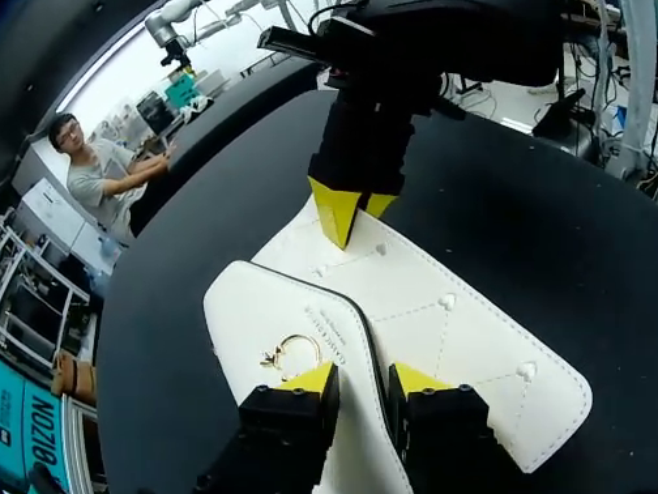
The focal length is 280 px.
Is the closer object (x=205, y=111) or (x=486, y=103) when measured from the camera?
(x=205, y=111)

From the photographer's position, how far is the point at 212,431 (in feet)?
0.56

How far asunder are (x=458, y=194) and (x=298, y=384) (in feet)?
0.60

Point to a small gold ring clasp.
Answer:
(289, 350)

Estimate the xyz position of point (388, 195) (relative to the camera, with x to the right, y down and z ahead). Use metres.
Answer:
(0.036, -0.032, 0.164)

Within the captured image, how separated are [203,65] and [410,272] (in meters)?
4.96

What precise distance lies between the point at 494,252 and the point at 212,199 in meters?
0.41

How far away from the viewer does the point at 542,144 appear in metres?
0.19

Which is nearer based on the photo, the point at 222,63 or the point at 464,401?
the point at 464,401

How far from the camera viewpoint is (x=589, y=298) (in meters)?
0.11

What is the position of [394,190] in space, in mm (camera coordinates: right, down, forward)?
(39, -35, 163)

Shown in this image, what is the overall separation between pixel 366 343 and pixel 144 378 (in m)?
0.30

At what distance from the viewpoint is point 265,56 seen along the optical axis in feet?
12.52

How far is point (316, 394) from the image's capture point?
0.09m

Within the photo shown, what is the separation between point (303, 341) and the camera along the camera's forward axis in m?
0.13

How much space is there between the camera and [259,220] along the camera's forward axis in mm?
307

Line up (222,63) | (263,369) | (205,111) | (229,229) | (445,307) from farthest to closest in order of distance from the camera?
(222,63) → (205,111) → (229,229) → (263,369) → (445,307)

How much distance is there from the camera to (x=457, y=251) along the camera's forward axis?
0.564 feet
